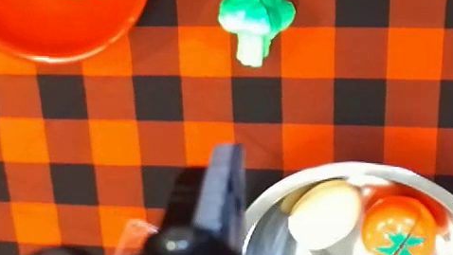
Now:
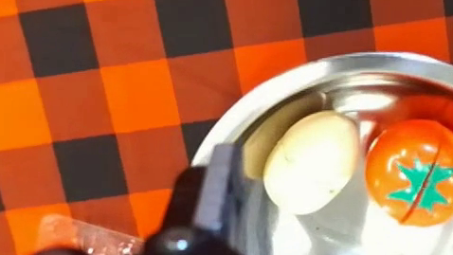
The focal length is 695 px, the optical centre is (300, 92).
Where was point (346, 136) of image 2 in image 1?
[352, 199]
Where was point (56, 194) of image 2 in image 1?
[138, 202]
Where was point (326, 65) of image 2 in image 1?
[346, 167]
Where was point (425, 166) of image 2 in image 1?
[404, 233]
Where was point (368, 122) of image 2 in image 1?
[369, 189]
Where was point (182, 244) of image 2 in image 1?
on the gripper
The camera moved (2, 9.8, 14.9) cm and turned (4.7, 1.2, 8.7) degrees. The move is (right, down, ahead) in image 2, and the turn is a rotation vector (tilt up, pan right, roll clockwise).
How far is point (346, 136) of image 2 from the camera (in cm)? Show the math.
In image 1: (352, 199)
Lens distortion: small
Corrected for the turn = (352, 199) rotated by (-4.7, -1.2, -8.7) degrees = (358, 250)
Parallax in y = 250 − 136 = 114 px
Pixels from centre = 250 − 92 = 158 px
Depth = (focal length × move down − pixels from centre × move ahead) ÷ parallax = (695 × 9.8 − 158 × 14.9) ÷ 114 = (6811 − 2354.2) ÷ 114 = 4456.8 ÷ 114 = 39.1 cm
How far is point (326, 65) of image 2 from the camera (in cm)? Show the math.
In image 1: (346, 167)
Lens distortion: small
Corrected for the turn = (346, 167) rotated by (-4.7, -1.2, -8.7) degrees = (347, 218)
Parallax in y = 218 − 65 = 153 px
Pixels from centre = 218 − 92 = 126 px
Depth = (focal length × move down − pixels from centre × move ahead) ÷ parallax = (695 × 9.8 − 126 × 14.9) ÷ 153 = (6811 − 1877.4) ÷ 153 = 4933.6 ÷ 153 = 32.2 cm
